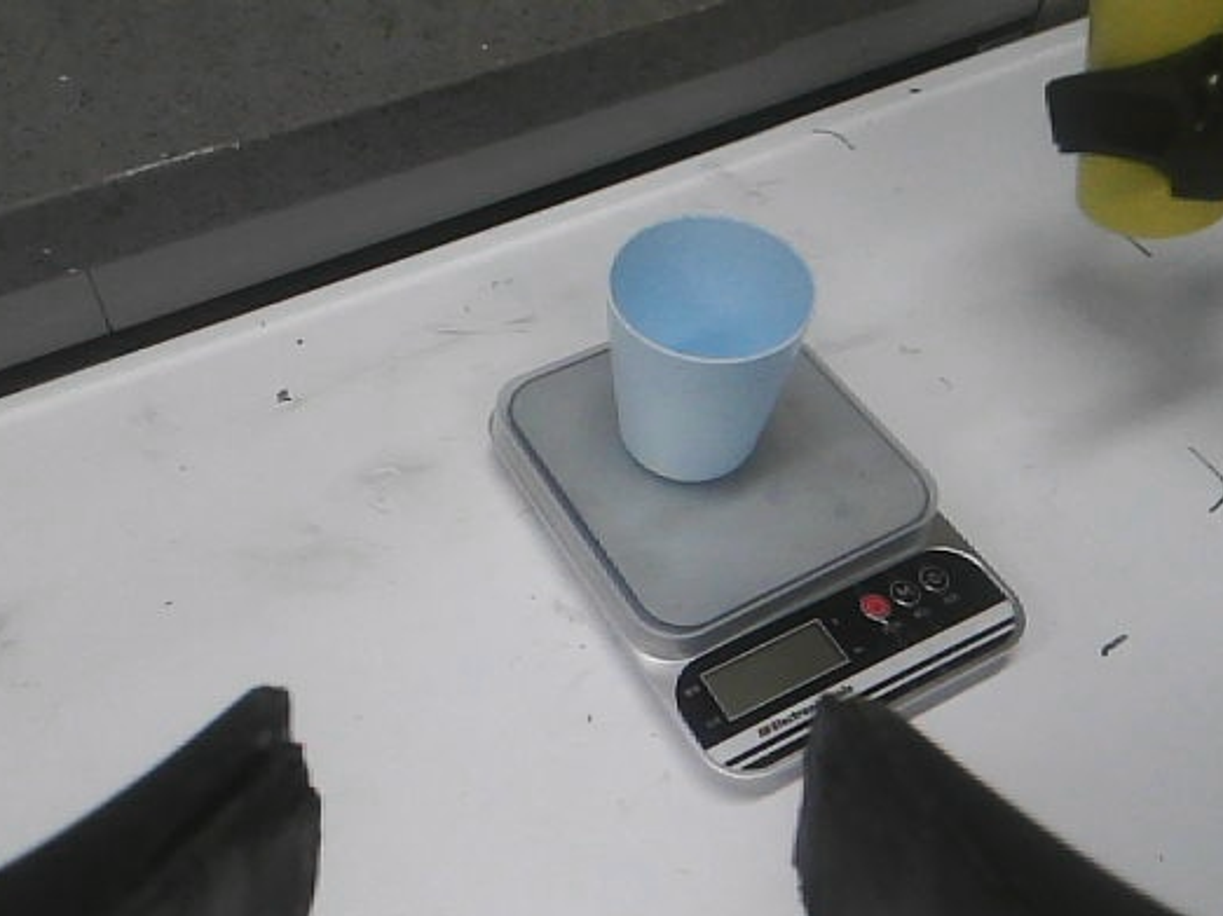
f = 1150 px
The maximum extent of the pale blue cup is roughly 0.099 m.
Side to side, the width of the pale blue cup is about 0.066 m.
